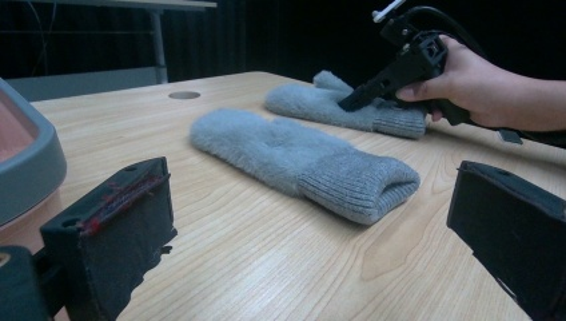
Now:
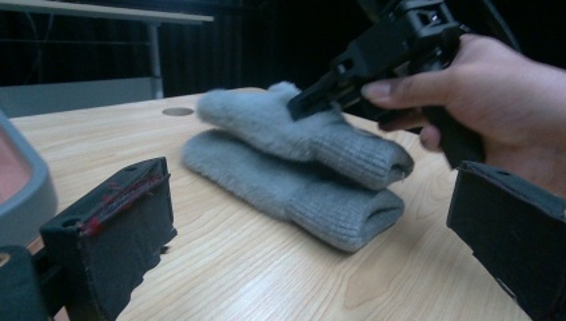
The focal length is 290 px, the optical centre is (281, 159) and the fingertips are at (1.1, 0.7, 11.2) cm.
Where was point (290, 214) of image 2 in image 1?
[302, 188]
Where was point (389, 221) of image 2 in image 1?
[404, 195]
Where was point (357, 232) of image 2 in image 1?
[372, 203]
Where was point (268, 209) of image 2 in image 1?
[280, 184]
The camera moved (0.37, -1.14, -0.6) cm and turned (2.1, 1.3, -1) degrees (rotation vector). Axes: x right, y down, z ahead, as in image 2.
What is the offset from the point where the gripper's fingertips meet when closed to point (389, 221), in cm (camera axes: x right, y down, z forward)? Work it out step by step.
Match in image 1: (404, 195)
Lens distortion: small
Without the rotation = (404, 195) rotated by (-2.1, -1.3, 1) degrees = (396, 208)
Disparity in y = 208 − 221 = -13 px
Pixels from centre = 208 − 159 = 49 px
Depth = (focal length × move down − pixels from centre × move ahead) ÷ disparity = (290 × (-1.14) − 49 × (-0.6)) ÷ (-13) = (-330.6 − (-29.4)) ÷ (-13) = -301.2 ÷ (-13) = 23.2 cm
Right of the camera = (x − centre x) × depth ÷ focal length = (389 − 281) × 23.2 ÷ 290 = 8.6 cm
Down from the camera = (y − centre y) × depth ÷ focal length = (221 − 159) × 23.2 ÷ 290 = 5.0 cm
Offset = (right, down, depth) − fingertips = (8.6, 5.0, 23.2) − (1.1, 0.7, 11.2) = (7.5, 4.3, 12.0) cm
Between the fingers? no
